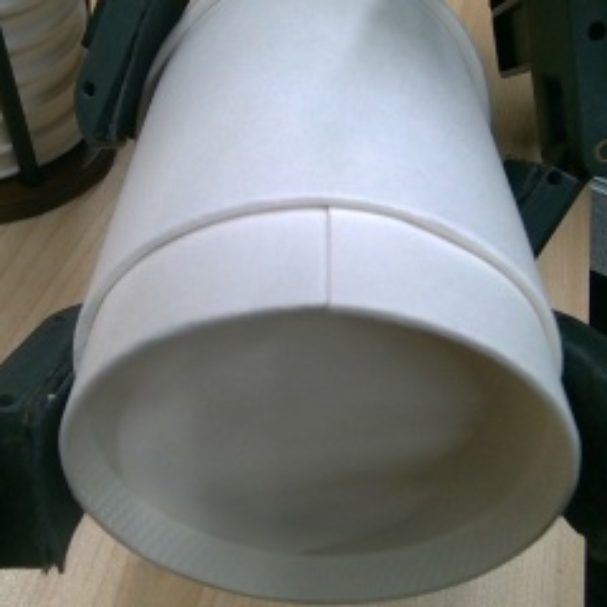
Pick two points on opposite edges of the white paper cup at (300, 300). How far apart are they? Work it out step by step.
Actual size ≈ 5.8 cm
Opposite edges: (87, 300), (545, 300)
Size in the image = 545 − 87 = 458 px
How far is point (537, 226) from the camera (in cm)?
11.3
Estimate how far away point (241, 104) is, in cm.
7.6
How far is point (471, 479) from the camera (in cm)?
8.0
